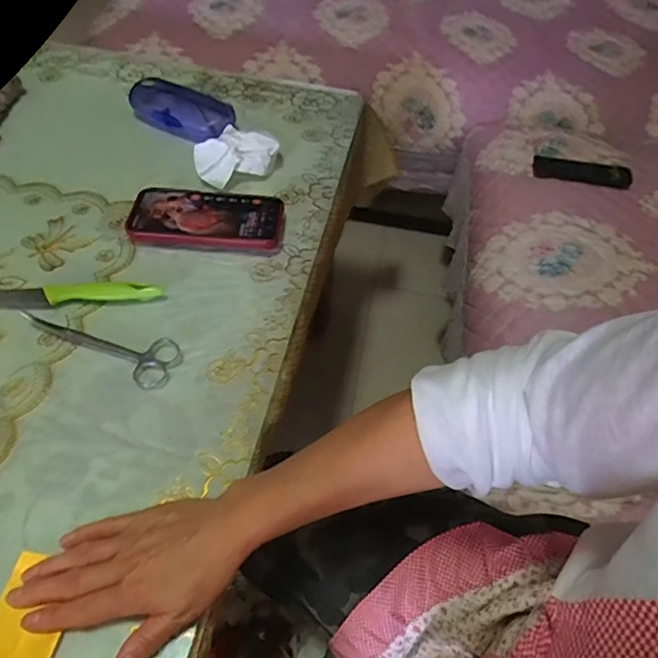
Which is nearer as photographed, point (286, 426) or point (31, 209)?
point (31, 209)

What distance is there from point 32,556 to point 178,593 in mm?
121

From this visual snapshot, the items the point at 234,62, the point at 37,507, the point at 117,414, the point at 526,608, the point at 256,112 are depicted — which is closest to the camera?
the point at 526,608

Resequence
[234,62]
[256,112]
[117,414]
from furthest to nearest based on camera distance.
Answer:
[234,62] > [256,112] > [117,414]

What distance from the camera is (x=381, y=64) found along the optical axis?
108.4 cm

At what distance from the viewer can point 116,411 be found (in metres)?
0.472

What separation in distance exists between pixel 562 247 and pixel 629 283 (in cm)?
10.0

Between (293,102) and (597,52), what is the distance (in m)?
0.767

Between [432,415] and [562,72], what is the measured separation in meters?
1.050

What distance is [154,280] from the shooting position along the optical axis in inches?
22.71

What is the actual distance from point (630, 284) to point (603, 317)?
0.250ft

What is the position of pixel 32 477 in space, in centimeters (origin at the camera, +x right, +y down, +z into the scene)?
(-23.7, 11.9, 43.1)

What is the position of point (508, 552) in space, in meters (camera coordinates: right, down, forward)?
(0.141, 0.176, 0.410)

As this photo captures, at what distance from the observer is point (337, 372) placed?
1.193 meters

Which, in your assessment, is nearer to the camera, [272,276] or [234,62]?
[272,276]

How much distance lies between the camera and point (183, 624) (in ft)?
1.163

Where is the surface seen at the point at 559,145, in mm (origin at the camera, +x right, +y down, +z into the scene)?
(398, -316, 909)

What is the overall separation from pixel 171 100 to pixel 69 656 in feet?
2.116

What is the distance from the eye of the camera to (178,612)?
350 millimetres

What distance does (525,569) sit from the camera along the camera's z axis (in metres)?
0.405

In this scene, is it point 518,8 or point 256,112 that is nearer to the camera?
point 256,112

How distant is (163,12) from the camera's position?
45.61 inches

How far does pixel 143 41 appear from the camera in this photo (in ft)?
3.764
